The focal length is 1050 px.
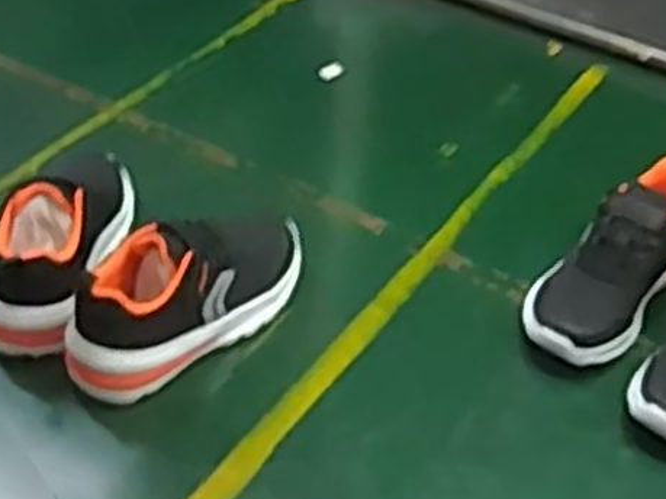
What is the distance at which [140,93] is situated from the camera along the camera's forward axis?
108.1 centimetres

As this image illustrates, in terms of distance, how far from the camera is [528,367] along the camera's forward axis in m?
0.820

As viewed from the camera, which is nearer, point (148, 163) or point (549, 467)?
point (549, 467)

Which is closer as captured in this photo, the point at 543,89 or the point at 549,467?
the point at 549,467

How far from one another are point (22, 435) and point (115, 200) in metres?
0.226

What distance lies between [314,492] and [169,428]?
4.69 inches

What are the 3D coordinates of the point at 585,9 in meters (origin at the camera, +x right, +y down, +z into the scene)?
(0.283, -0.269, 1.178)

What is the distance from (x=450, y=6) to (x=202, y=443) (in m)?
0.692

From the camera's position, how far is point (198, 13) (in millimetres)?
1260

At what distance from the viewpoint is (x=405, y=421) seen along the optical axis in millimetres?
771

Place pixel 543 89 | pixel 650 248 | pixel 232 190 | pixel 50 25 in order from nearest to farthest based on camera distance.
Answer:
1. pixel 650 248
2. pixel 232 190
3. pixel 543 89
4. pixel 50 25

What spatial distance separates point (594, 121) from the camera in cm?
109.4

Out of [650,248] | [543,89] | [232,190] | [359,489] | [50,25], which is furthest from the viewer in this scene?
[50,25]

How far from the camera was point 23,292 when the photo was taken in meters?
0.768

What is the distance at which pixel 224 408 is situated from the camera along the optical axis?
0.783 meters

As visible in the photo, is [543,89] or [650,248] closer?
[650,248]

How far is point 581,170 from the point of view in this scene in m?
1.032

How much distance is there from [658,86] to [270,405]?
23.38 inches

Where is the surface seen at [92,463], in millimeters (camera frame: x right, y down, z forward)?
(-168, 149, 731)

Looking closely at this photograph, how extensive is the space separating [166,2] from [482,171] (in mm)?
497

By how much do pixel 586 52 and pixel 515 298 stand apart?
40.4 cm

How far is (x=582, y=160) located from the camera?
1.042 meters

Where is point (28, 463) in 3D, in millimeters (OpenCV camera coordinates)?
(-209, 147, 719)
